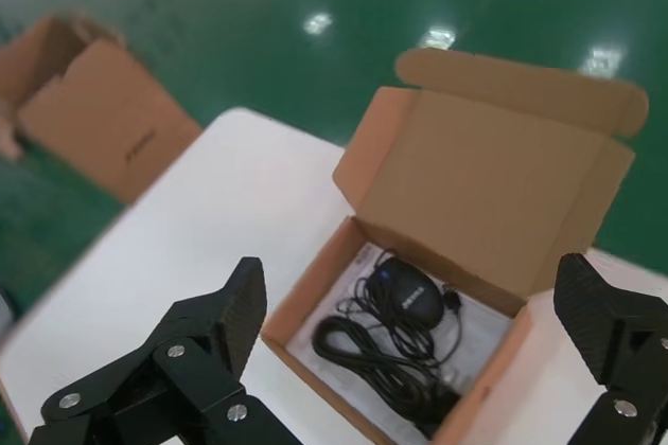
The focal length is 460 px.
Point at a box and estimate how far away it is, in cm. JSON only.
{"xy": [83, 100], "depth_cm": 100.3}
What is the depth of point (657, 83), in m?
1.432
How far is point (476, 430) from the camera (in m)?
0.433
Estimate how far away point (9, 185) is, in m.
2.438
